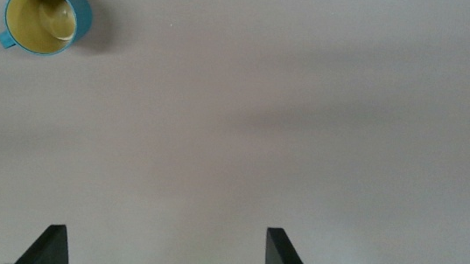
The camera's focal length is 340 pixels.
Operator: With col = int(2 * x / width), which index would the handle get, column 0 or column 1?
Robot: Column 0
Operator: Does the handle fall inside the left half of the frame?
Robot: Yes
